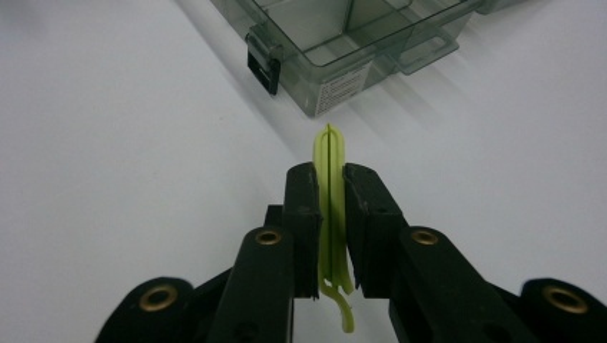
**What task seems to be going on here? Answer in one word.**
Grasping

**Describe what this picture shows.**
A black two-fingered gripper holds a thin yellow-green object above a white surface, with a see-through grey plastic box nearby.

**Find the distance between the spot at pixel <72, 197> and the camera. In centimetres, please.**
Roughly 15.0 cm.

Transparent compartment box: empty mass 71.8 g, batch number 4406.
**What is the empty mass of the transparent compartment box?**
The transparent compartment box has an empty mass of 71.8 g.

**Please report the distance between the lens and the thin yellow-green plastic clip seen at <329, 179>. In centimetres, please.**
That's 9.1 cm.

**From the camera's point of view, is the spot at pixel <370, 155> or the spot at pixel <385, 215> farther away?**
The more distant is the spot at pixel <370, 155>.

**Between the spot at pixel <85, 127> and the spot at pixel <372, 279>, which is further from where the shot was taken?**
The spot at pixel <85, 127>, it's more distant.

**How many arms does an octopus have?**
An octopus has eight arms.

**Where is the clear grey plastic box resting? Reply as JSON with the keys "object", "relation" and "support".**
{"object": "clear grey plastic box", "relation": "on", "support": "white surface"}

